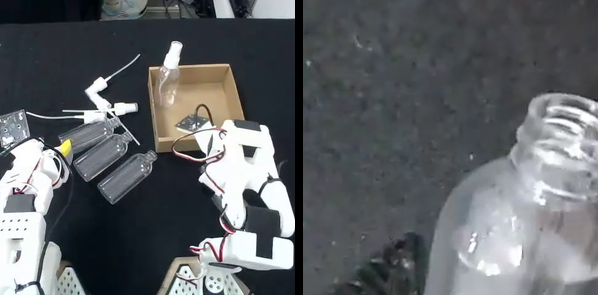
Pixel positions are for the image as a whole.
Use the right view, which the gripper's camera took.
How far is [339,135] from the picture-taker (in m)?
0.132

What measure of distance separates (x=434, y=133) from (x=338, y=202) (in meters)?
0.038

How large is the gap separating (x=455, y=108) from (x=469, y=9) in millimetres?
23

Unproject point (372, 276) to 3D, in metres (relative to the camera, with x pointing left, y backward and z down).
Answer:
(0.017, -0.110, 0.028)

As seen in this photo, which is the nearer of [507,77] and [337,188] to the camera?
[507,77]

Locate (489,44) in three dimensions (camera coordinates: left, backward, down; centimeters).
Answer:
(-0.8, -11.1, -2.2)

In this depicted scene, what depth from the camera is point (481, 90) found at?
0.117m

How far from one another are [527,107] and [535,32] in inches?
0.68

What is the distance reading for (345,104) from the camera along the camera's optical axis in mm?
127

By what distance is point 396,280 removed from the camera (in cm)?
11.1

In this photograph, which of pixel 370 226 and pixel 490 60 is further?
pixel 370 226

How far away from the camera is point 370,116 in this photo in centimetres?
12.7

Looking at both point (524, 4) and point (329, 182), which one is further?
point (329, 182)

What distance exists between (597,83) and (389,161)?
0.056 meters

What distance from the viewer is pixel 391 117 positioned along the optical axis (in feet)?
0.413

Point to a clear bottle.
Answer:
(530, 288)

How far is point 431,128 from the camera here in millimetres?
125

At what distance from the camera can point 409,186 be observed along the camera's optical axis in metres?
0.136
